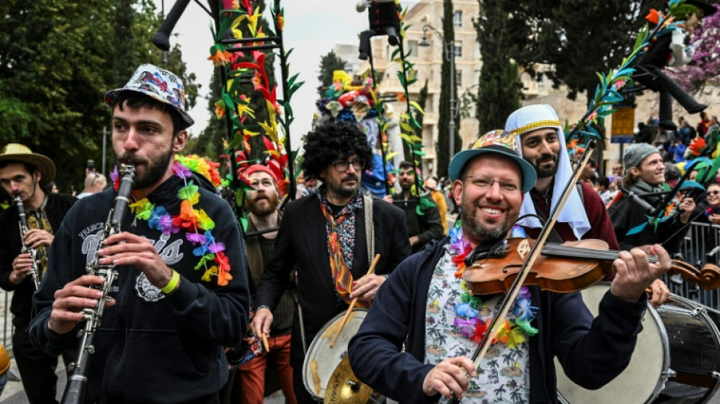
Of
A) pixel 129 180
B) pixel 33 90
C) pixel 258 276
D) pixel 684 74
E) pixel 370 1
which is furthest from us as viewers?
pixel 33 90

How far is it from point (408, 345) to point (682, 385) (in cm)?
216

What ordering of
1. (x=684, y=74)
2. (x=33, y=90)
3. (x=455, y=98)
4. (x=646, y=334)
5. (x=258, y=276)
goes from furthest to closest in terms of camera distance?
(x=455, y=98) → (x=33, y=90) → (x=684, y=74) → (x=258, y=276) → (x=646, y=334)

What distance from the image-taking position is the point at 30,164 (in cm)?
524

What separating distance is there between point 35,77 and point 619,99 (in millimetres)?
23619

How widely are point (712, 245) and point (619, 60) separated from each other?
17157 mm

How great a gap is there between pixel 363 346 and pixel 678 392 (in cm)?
233

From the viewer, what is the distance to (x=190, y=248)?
2.71m

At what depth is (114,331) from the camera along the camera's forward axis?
2.58m

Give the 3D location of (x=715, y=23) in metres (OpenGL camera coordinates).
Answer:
(7.86, 3.93, -15.28)

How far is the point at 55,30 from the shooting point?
24.4m

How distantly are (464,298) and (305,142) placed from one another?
2591 mm

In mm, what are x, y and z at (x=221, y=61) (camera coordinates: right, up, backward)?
(-871, 883, -4355)

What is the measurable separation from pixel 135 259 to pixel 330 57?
69.8 meters

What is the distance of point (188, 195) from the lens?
2781 millimetres

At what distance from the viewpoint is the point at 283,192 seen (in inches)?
212

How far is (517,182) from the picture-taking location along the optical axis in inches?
103

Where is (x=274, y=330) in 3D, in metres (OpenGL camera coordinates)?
(-0.59, -0.89, -4.82)

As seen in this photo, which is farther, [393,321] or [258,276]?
[258,276]

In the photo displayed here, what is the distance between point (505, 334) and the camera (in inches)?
96.1

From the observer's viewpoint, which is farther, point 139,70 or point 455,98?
point 455,98

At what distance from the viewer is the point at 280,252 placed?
4.35m
